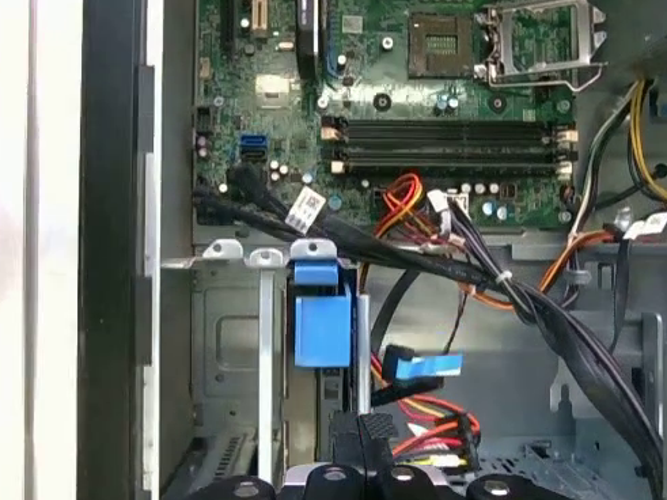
Depth of point column 401, row 95 from the viewer? [mm] Format: JSON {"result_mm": 347}
Depth of point column 451, row 319 from the viewer? [mm] Format: JSON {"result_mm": 366}
Depth of point column 493, row 484 from the viewer? [mm] Format: JSON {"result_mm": 114}
Depth of point column 277, row 7 from the viewer? [mm] Format: JSON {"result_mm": 341}
